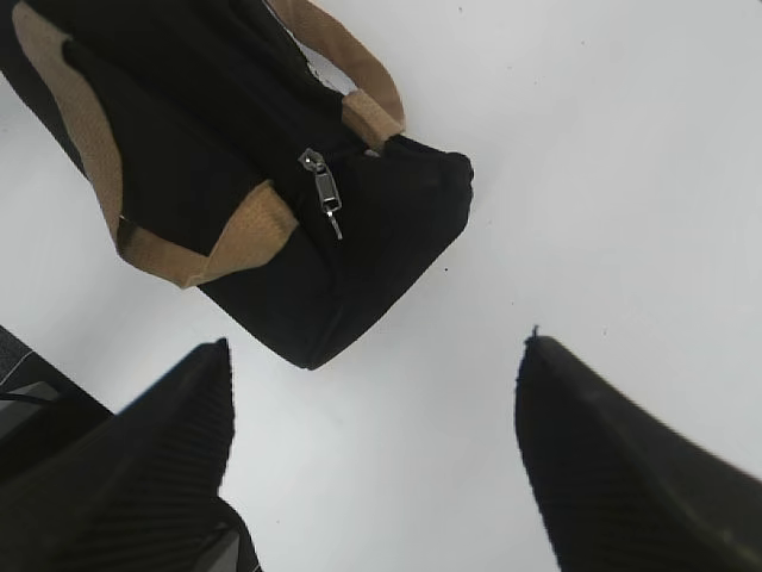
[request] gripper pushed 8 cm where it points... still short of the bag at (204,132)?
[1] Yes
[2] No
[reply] 1
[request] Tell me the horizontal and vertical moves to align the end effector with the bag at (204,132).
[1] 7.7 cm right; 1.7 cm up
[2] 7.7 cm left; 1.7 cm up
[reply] 2
